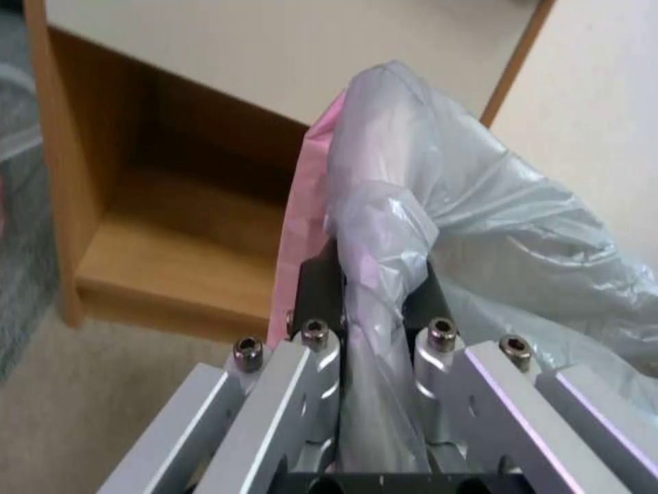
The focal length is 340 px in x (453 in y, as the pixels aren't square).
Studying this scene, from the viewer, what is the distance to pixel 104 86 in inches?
14.05

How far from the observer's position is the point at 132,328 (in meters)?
0.421

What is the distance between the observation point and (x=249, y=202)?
1.764ft

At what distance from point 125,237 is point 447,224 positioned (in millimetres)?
407

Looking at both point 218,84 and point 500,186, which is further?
point 218,84

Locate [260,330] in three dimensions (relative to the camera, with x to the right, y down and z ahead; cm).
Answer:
(-9.0, 8.1, 43.4)

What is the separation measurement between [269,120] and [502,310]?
20.07 inches

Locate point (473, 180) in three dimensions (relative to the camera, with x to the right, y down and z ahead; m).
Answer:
(0.058, -0.020, 0.133)

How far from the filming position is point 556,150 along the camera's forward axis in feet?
2.349

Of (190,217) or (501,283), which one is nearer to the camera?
(501,283)

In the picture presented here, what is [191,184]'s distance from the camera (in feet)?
1.681

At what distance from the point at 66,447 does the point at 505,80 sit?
1.642 ft

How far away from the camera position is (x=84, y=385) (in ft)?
1.211

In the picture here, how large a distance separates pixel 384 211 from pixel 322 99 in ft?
0.673

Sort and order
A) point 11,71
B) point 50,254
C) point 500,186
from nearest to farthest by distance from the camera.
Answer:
point 500,186 < point 50,254 < point 11,71

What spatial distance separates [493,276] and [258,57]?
21.2cm

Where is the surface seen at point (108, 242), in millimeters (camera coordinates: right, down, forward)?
(-265, -4, 397)

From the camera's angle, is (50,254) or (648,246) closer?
(50,254)

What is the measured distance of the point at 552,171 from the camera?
74.2 centimetres

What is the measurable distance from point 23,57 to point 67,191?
510 mm

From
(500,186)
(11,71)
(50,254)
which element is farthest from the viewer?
(11,71)

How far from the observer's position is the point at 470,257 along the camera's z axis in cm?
14.8

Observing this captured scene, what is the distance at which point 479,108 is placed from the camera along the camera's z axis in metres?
0.307
